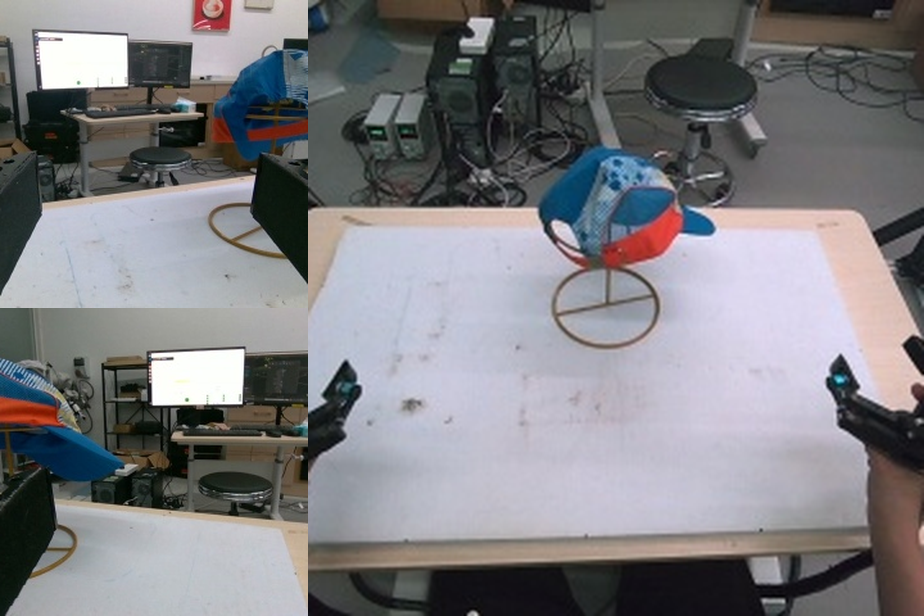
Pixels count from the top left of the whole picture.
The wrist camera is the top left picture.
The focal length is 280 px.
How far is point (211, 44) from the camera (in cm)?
333.5
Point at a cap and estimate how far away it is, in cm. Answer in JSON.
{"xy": [282, 96], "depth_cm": 32.6}
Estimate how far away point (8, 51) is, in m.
2.635
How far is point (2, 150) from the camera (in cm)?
239.9
